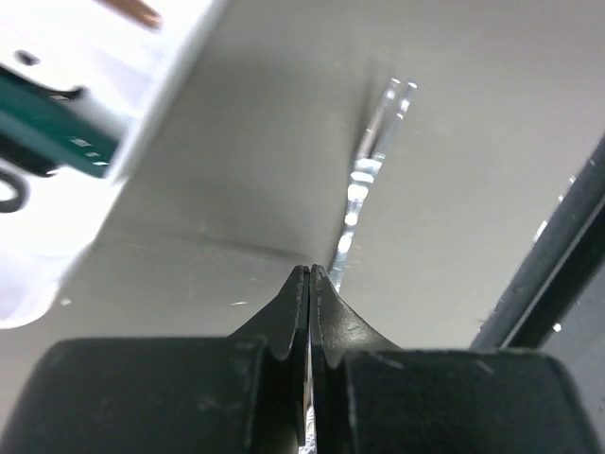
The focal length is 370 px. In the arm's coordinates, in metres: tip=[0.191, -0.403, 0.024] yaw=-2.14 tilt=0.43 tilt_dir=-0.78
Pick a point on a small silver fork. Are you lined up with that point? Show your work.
Small silver fork: pixel (371, 155)
Spot straight below the gripper: (307, 262)
Offset right in the picture ≈ 0.024 m
Offset up in the picture ≈ 0.046 m
Picture right, in the arm's axes = (cos(yaw), sin(yaw)) = (cos(-2.14), sin(-2.14)) = (-0.539, -0.842)
Picture up, in the arm's axes = (-sin(yaw), cos(yaw)) = (0.842, -0.539)
Move = offset right × picture right + offset up × picture up = 0.024 × (-0.539, -0.842) + 0.046 × (0.842, -0.539) = (0.026, -0.045) m
Goal = tip + move = (0.191, -0.403) + (0.026, -0.045) = (0.217, -0.448) m
Distance to move = √(0.026² + (-0.045)²) = 0.052 m
Lined up (within 0.02 m)? 0.052 ≥ 0.02, so no
